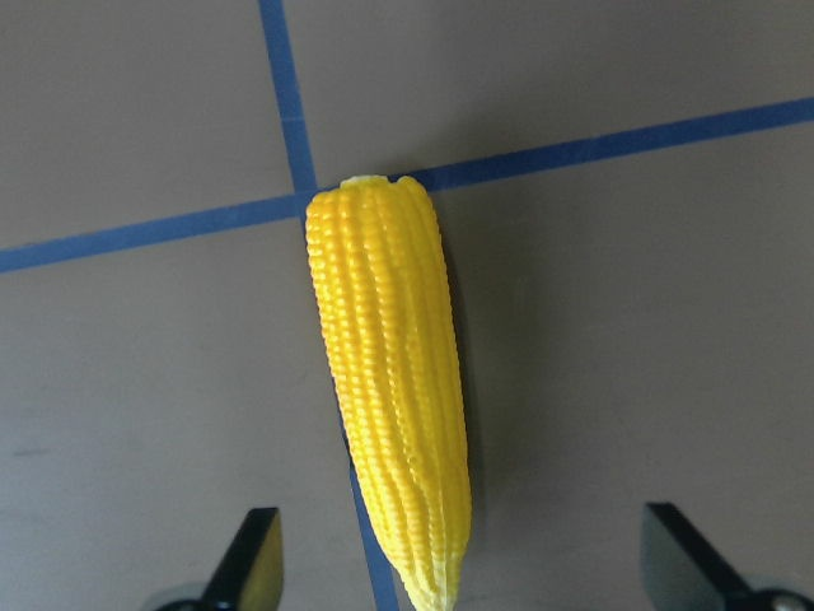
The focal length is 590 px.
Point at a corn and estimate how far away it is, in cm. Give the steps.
Pixel: (377, 264)
Endpoints: (339, 405), (459, 383)
Apparent size = √((459 − 339)² + (405 − 383)²) = 122 px
Physical size ≈ 4.8 cm
Distance from the camera = focal length × physical size ÷ apparent size = 590 × 4.8 ÷ 122 = 23.2 cm
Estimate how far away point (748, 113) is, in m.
0.25
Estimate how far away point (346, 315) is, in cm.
22.3
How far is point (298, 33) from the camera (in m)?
0.25
